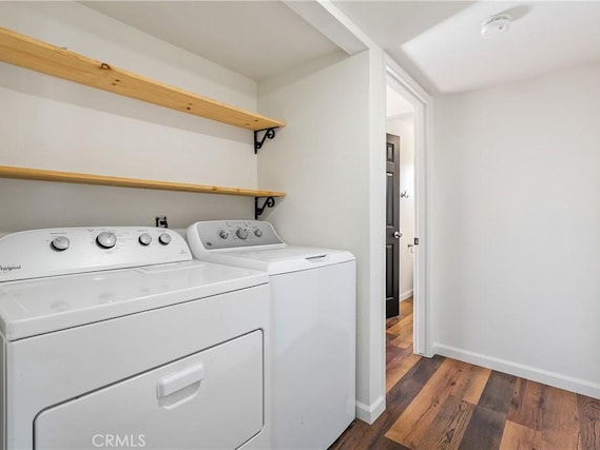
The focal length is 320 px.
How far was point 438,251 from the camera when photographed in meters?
2.53

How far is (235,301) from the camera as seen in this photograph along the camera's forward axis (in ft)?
3.41

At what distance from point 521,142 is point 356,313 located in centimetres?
162

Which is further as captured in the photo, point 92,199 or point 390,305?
point 390,305

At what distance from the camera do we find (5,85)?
1.21m

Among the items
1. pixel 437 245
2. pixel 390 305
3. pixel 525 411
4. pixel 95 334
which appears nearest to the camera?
pixel 95 334

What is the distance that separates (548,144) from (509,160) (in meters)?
0.22

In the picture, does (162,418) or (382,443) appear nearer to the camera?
(162,418)

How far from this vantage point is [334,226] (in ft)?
5.91

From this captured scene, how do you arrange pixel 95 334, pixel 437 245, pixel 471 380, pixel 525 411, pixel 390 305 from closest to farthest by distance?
pixel 95 334
pixel 525 411
pixel 471 380
pixel 437 245
pixel 390 305

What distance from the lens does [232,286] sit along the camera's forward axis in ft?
3.40

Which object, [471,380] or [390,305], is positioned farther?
[390,305]

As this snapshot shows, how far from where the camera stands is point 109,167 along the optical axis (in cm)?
149

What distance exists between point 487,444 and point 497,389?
59cm

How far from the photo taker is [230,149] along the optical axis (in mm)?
2017

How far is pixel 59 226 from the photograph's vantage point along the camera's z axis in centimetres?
133

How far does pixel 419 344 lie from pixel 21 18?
9.78 ft

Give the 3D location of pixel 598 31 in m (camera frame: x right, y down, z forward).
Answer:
(1.46, -0.95, 1.58)

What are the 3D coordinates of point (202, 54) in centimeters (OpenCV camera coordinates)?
(-56, -99, 183)

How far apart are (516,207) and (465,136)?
62 centimetres

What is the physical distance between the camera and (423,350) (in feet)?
8.17

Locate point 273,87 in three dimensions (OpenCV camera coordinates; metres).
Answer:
(-0.18, -0.91, 2.09)

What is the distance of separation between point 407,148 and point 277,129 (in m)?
2.42
